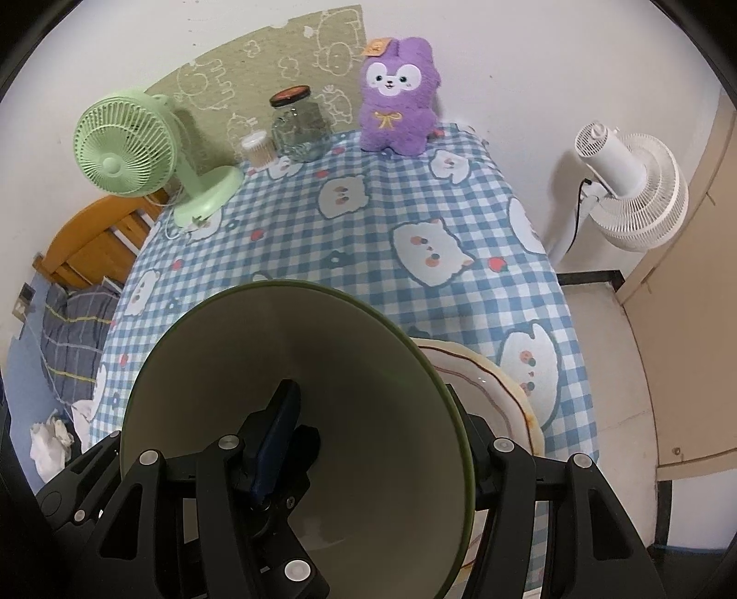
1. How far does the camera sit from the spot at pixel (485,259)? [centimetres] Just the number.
30.2
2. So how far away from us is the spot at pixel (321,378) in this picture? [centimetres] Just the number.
11.2
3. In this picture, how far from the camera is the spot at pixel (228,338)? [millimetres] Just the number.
105
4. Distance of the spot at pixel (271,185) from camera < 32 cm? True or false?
false
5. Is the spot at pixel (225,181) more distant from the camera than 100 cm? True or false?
false
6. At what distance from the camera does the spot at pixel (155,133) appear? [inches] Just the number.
10.1
